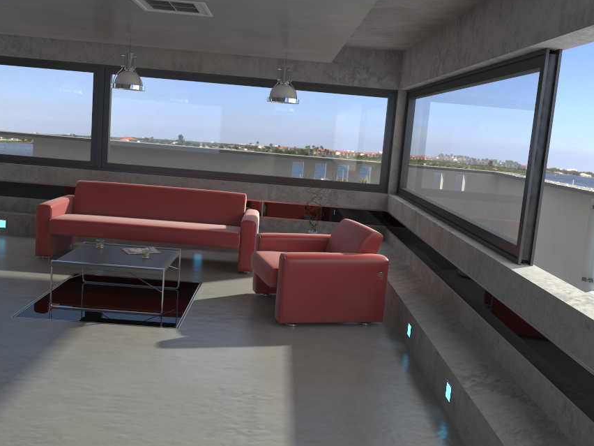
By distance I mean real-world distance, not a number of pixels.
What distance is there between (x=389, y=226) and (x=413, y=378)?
423 centimetres

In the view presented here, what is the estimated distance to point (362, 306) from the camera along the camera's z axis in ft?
19.0

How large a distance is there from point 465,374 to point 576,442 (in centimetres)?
93

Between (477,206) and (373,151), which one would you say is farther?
(373,151)

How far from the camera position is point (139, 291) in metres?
6.40

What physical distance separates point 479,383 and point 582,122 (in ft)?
54.1

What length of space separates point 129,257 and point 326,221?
3.68 metres

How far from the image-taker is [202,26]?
222 inches

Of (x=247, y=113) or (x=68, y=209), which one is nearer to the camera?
(x=68, y=209)

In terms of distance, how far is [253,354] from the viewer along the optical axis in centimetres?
490

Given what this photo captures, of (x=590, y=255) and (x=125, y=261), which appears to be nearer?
(x=125, y=261)

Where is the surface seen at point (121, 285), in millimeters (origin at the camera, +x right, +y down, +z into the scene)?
(-1854, 663, 6550)

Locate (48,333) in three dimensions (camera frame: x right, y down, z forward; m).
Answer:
(-2.00, 0.88, 4.98)

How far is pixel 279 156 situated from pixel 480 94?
3849mm

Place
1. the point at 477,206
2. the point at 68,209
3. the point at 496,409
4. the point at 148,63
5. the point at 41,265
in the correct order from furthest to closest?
the point at 148,63
the point at 68,209
the point at 41,265
the point at 477,206
the point at 496,409

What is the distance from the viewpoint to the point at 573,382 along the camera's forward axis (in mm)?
3237

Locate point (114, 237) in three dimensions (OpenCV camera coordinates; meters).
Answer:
(-2.15, 0.17, 7.29)

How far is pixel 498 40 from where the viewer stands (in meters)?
4.77

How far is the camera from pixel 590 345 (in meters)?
3.09

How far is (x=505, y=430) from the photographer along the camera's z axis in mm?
3280

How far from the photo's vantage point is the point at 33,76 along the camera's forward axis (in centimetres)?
878

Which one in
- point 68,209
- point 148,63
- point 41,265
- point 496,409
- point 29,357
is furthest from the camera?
point 148,63

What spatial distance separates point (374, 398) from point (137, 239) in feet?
13.2
